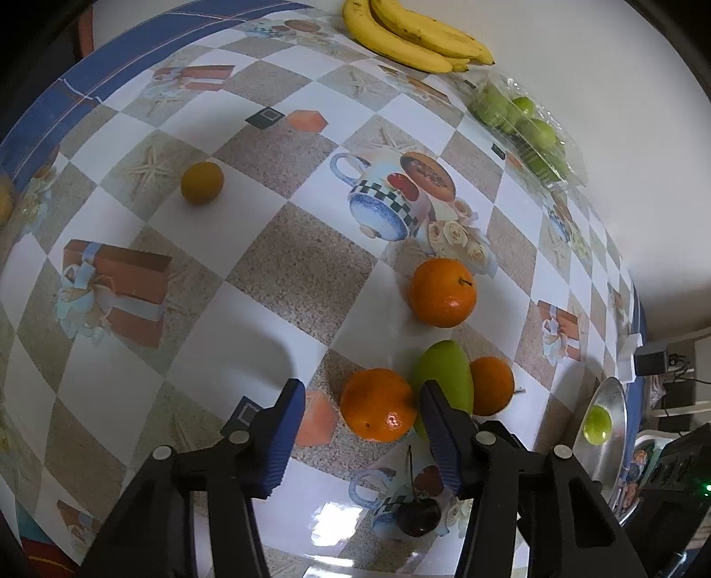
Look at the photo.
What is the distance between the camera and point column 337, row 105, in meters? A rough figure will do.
roughly 0.18 m
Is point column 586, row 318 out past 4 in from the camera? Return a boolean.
true
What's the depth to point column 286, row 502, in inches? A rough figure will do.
roughly 5 in
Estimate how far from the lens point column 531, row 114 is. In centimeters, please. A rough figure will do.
roughly 25 cm
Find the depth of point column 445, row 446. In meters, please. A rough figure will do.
roughly 0.08 m
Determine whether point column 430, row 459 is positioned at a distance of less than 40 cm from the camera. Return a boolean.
true
